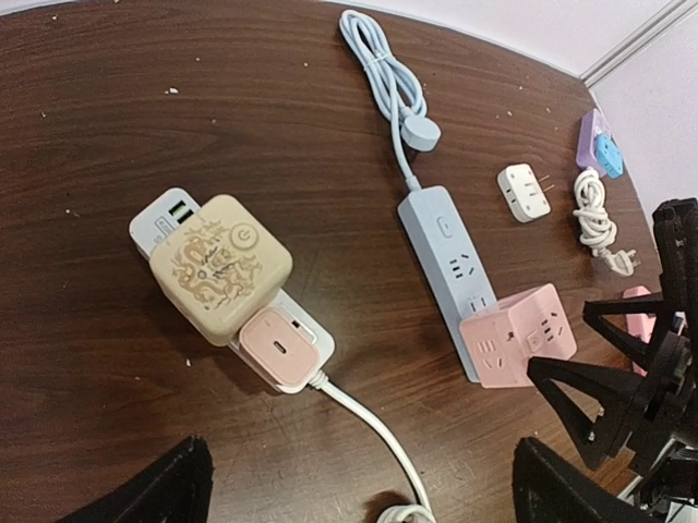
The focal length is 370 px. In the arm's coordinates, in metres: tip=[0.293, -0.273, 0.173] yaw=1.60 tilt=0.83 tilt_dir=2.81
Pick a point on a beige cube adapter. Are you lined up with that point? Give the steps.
Beige cube adapter: pixel (221, 266)
Where the gripper would land, going straight down: (277, 419)
Error right in the image ~ -0.044 m
Error up in the image ~ 0.076 m
Image right, in the arm's axes = (cos(yaw), sin(yaw)) = (cos(1.60), sin(1.60)) = (-0.029, 1.000)
Image up, in the arm's axes = (-sin(yaw), cos(yaw)) = (-1.000, -0.029)
Move = error right * image right + error up * image up = -0.044 * (-0.029, 1.000) + 0.076 * (-1.000, -0.029) = (-0.075, -0.046) m
New position = tip + move = (0.293, -0.273) + (-0.075, -0.046) = (0.218, -0.319) m
Distance to move = sqrt((-0.075)**2 + (-0.046)**2) = 0.088 m
Lined up (within 0.02 m)? 0.088 >= 0.02, so no
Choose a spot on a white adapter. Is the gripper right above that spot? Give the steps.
White adapter: pixel (519, 185)
Where the gripper would land, going straight down: (277, 419)
Error right in the image ~ 0.244 m
Error up in the image ~ 0.235 m
Image right, in the arm's axes = (cos(yaw), sin(yaw)) = (cos(1.60), sin(1.60)) = (-0.029, 1.000)
Image up, in the arm's axes = (-sin(yaw), cos(yaw)) = (-1.000, -0.029)
Move = error right * image right + error up * image up = 0.244 * (-0.029, 1.000) + 0.235 * (-1.000, -0.029) = (-0.242, 0.237) m
New position = tip + move = (0.293, -0.273) + (-0.242, 0.237) = (0.051, -0.036) m
Distance to move = sqrt((-0.242)**2 + 0.237**2) = 0.339 m
Lined up (within 0.02 m)? 0.339 >= 0.02, so no
